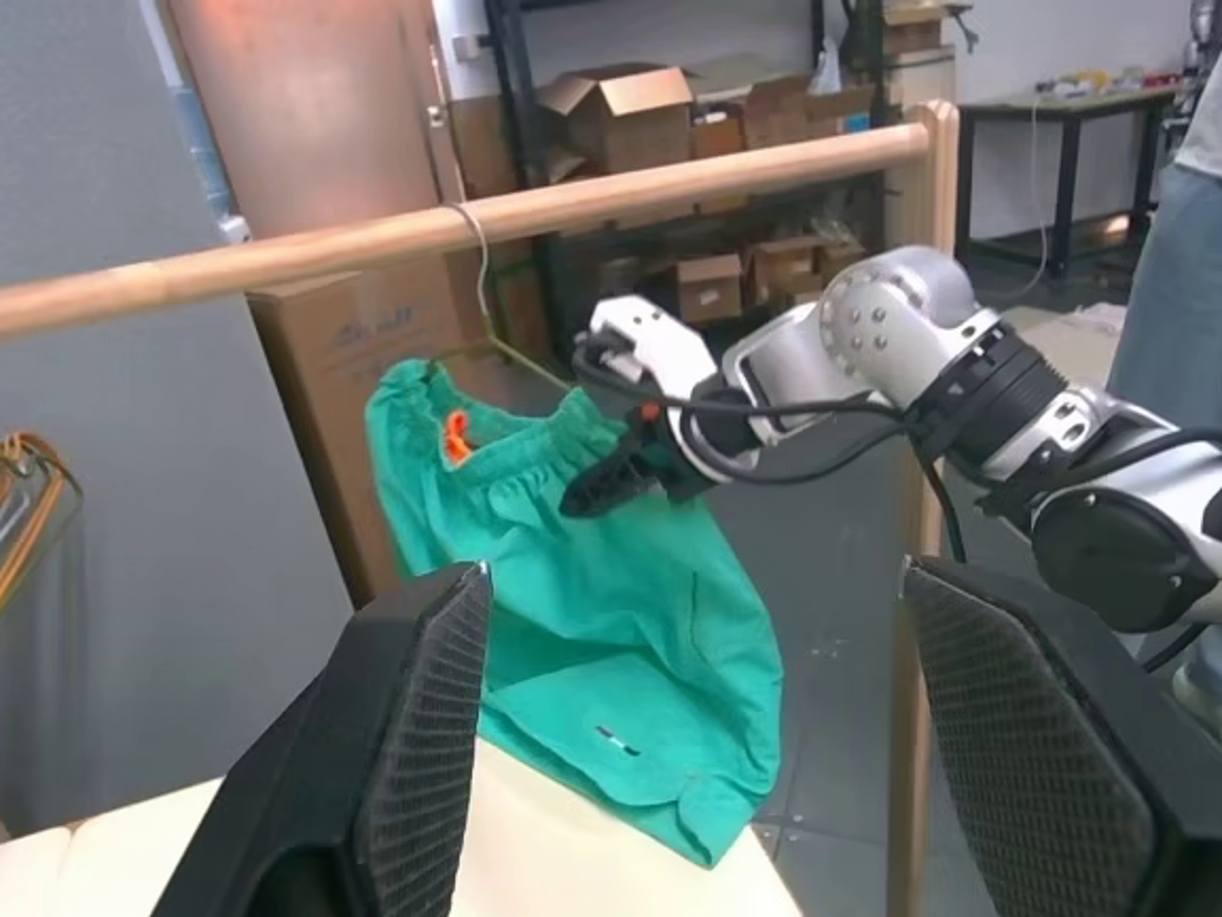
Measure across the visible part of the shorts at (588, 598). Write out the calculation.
True size ≈ 29.1 cm
Edges: (498, 407), (715, 866)
Size in pixels = sqrt((715 - 498)^2 + (866 - 407)^2) = 508 px
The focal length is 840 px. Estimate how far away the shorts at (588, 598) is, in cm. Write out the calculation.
Distance = focal length * true size / size in pixels = 840 * 29.1 / 508 = 48.1 cm
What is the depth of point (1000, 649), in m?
0.080
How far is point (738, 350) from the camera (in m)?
0.416
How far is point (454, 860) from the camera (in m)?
0.085
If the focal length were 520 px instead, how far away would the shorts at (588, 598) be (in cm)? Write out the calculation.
Distance = focal length * true size / size in pixels = 520 * 29.1 / 508 = 29.8 cm
